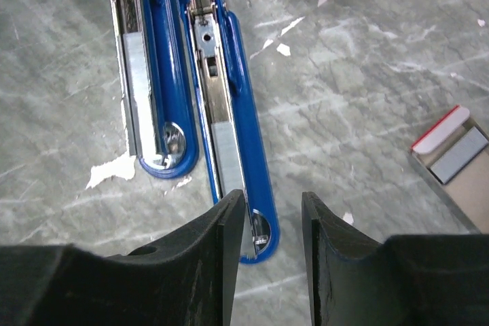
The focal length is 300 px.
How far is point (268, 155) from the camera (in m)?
0.184
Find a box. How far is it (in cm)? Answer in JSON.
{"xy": [485, 186], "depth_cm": 18.2}
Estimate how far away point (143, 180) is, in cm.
18.6
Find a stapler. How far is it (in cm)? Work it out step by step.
Location: (178, 35)
Edge pixels: (127, 142), (256, 117)
Size in the image = √((256 − 127)² + (142 − 117)²) = 131 px
Actual size ≈ 7.1 cm
Distance = focal length × actual size / size in the image = 300 × 7.1 / 131 = 16.3 cm
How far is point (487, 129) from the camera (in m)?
0.181
